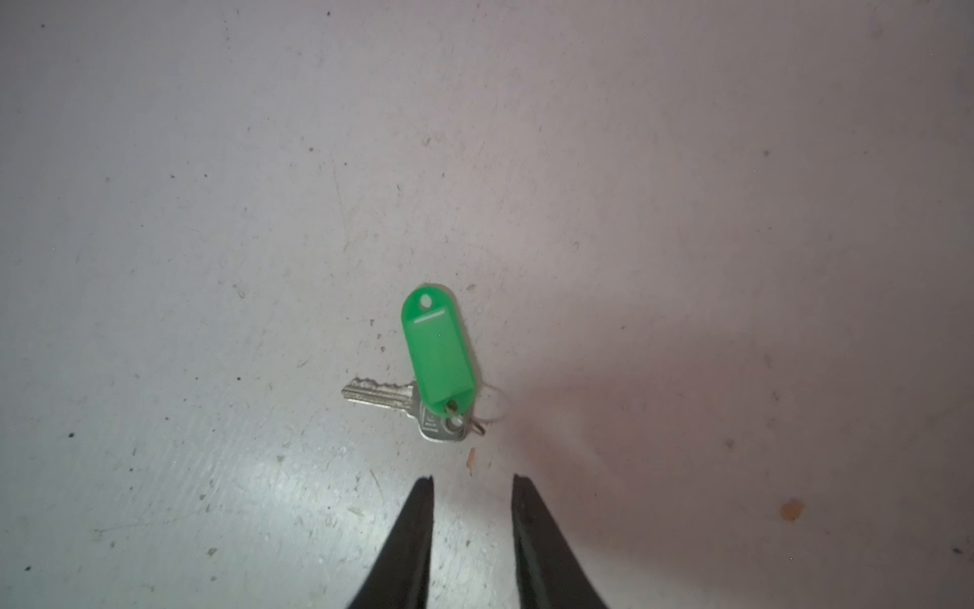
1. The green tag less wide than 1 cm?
No
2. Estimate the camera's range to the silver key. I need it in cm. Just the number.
14.0
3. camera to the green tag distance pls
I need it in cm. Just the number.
13.8
